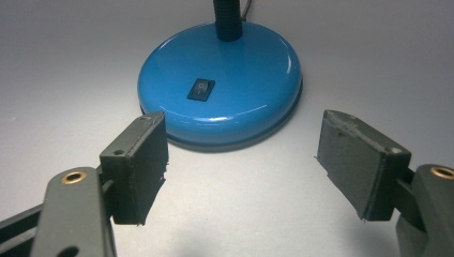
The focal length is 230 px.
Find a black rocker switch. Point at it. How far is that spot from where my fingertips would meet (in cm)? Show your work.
Where the fingertips would meet: at (244, 146), depth ≈ 11.2 cm
Black rocker switch: at (201, 88), depth ≈ 17.2 cm
Forward = object depth - fingertip depth = 17.2 - 11.2 = 6.0 cm
Right of the fingertips ≈ -2.7 cm
Down from the fingertips ≈ -3.8 cm
Distance = sqrt(forward^2 + right^2 + down^2) = sqrt(6.0^2 + (-2.7)^2 + (-3.8)^2) = 7.6 cm
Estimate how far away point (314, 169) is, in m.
0.15
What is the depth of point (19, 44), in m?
0.28
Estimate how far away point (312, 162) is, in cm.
15.6
